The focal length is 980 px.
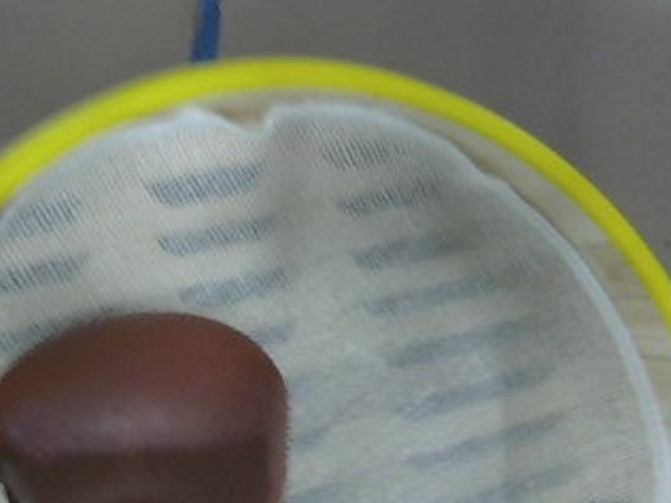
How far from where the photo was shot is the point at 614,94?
41.1cm

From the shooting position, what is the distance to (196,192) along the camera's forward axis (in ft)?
0.780

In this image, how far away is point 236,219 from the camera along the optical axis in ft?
0.804

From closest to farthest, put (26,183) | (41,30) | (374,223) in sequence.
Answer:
(26,183) < (374,223) < (41,30)

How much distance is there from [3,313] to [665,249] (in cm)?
28.5

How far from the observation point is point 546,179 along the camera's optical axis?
0.844 ft

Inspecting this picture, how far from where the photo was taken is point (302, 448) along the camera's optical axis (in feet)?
0.831

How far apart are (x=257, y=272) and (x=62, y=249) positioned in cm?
5.1

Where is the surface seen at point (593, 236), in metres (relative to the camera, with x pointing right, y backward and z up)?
(0.066, -0.266, 0.004)

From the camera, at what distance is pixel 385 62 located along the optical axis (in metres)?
0.370

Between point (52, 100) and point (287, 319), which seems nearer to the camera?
point (287, 319)

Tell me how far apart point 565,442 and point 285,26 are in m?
0.172

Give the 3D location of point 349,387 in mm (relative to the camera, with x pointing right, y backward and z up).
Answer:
(3, -259, -35)

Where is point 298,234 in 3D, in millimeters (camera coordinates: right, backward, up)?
(-10, -253, 4)

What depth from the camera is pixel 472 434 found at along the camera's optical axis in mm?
272

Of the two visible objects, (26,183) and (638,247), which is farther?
(638,247)

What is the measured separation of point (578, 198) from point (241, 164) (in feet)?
0.284

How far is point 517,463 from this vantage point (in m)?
0.277

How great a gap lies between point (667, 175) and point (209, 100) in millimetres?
251

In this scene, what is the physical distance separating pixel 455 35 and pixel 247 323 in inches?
7.18

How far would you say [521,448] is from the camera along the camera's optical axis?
278 millimetres

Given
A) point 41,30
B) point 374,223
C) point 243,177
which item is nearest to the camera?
point 243,177

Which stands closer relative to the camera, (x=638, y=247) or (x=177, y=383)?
(x=177, y=383)
